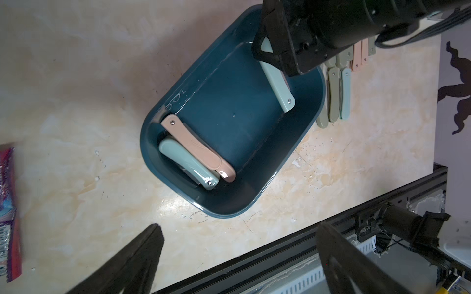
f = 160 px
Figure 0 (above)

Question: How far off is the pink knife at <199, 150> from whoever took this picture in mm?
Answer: 225 millimetres.

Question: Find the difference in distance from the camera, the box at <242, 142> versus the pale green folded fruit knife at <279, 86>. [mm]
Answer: 44 millimetres.

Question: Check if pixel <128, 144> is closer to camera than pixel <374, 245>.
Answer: Yes.

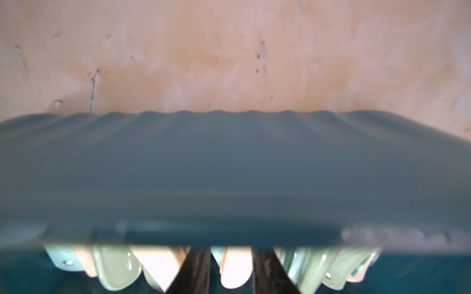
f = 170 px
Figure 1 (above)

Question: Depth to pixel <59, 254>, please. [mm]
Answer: 108 millimetres.

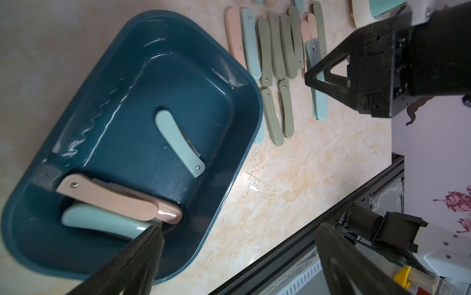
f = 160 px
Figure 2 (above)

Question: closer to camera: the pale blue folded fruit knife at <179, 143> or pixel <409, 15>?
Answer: Pixel <409, 15>.

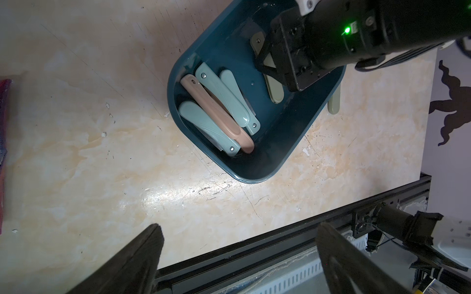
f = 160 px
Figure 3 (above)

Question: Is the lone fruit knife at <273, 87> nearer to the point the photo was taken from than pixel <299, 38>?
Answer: No.

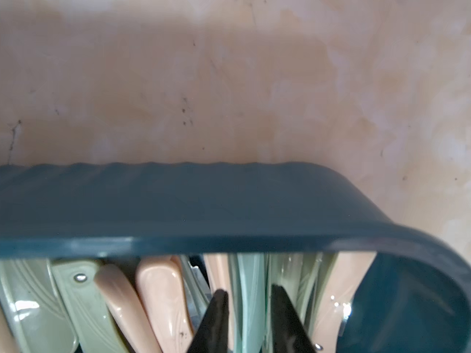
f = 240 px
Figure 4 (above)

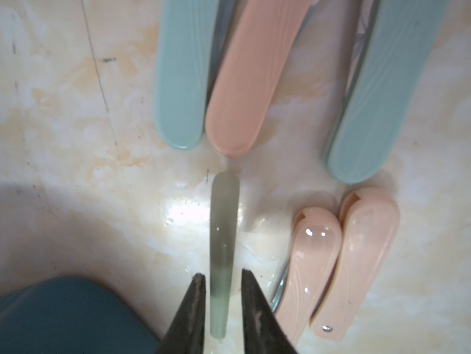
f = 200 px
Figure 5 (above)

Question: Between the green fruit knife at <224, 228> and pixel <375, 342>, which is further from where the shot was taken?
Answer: Pixel <375, 342>.

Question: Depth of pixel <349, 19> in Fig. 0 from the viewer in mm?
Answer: 104 millimetres.

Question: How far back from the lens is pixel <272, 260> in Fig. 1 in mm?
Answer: 67 millimetres.

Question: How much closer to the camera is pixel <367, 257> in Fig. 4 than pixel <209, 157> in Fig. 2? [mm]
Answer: 138 millimetres.

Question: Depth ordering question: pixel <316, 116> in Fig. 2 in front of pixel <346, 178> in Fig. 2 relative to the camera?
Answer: Yes.

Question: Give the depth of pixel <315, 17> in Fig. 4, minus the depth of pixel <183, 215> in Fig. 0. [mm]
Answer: -160 millimetres.

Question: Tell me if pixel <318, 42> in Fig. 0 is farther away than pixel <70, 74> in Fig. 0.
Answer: No.

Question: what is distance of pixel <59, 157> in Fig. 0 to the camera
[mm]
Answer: 195 millimetres.

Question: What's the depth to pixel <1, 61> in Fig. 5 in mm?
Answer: 82 millimetres.

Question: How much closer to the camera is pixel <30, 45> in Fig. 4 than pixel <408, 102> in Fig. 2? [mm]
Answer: 32 millimetres.

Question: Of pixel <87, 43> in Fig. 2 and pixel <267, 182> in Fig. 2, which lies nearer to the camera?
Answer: Pixel <87, 43> in Fig. 2.

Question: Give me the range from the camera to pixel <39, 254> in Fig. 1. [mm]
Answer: 107 millimetres.

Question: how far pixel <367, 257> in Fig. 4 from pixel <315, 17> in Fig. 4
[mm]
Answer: 100 millimetres.

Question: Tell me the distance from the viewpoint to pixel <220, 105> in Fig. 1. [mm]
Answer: 84 millimetres.

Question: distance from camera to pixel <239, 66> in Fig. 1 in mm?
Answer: 75 millimetres.

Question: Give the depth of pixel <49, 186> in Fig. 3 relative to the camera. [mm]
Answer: 173 millimetres.

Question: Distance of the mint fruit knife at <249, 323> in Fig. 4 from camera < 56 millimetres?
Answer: No.

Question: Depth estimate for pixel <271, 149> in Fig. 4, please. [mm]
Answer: 118 millimetres.

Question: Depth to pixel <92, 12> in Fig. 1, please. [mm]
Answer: 66 millimetres.

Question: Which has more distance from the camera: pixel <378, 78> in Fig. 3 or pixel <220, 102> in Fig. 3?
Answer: Pixel <378, 78> in Fig. 3.

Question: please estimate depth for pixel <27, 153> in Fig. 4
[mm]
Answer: 121 millimetres.

